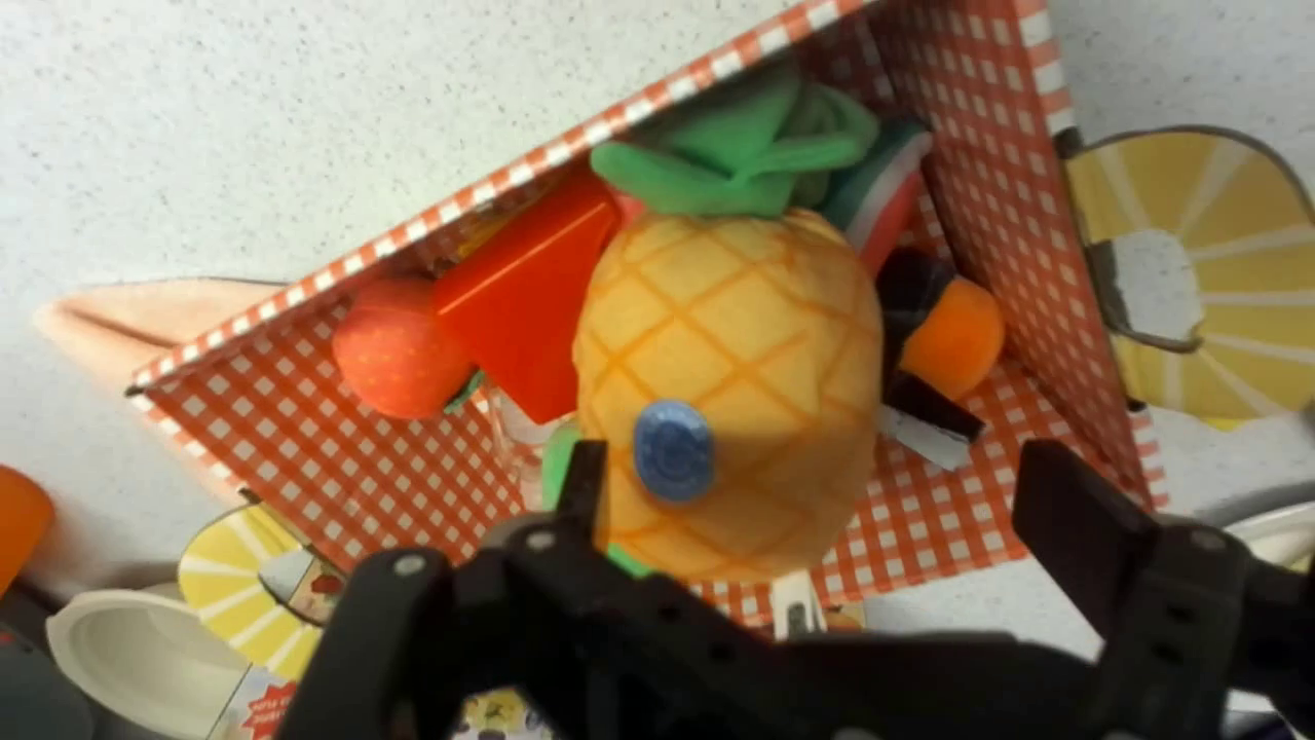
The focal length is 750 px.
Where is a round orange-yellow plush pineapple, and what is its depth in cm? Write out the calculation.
Pixel: (727, 332)
Endpoints: (724, 218), (734, 579)
Span in pixels = sqrt((734 - 724)^2 + (579 - 218)^2) = 361 px
Actual span ≈ 8.8 cm
Distance = focal length * actual span / span in pixels = 750 * 8.8 / 361 = 18.3 cm
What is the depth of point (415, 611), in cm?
9.9
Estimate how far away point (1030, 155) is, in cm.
17.6
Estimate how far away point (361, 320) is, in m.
0.27
